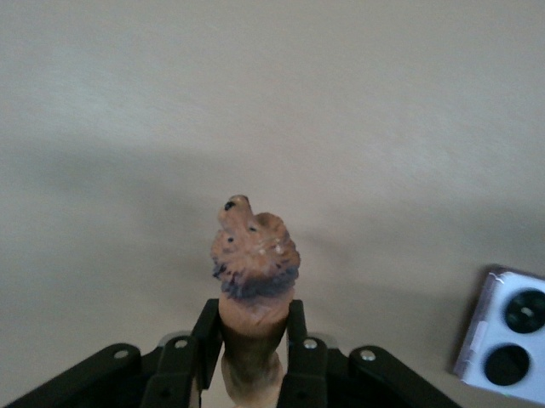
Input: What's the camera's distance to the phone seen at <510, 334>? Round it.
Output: about 21 cm
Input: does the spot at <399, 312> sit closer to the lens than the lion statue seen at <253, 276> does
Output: nope
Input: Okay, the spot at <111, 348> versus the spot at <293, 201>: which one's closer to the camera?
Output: the spot at <111, 348>
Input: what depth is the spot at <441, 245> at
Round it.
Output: about 22 cm
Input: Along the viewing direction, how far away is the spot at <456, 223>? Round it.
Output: about 22 cm
